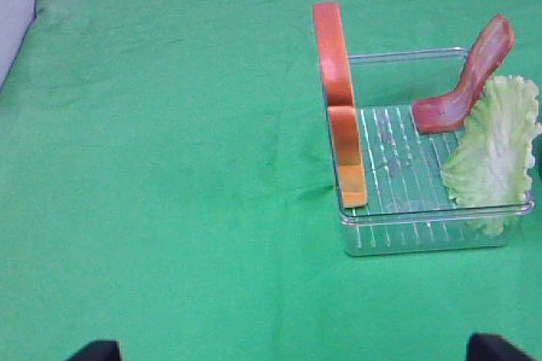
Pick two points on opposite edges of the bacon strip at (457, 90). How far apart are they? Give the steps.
Real size ≈ 10.9 cm
Endpoints: (420, 132), (512, 32)
Apparent size = √((512 − 420)² + (132 − 32)²) = 136 px
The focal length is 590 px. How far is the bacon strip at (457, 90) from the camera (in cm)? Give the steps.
Distance from the camera = focal length × real size / apparent size = 590 × 10.9 / 136 = 47.3 cm
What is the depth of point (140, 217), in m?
0.48
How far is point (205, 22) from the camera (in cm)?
66.4
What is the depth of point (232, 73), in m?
0.60
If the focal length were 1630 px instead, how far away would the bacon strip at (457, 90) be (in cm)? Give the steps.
Distance from the camera = focal length × real size / apparent size = 1630 × 10.9 / 136 = 130.6 cm
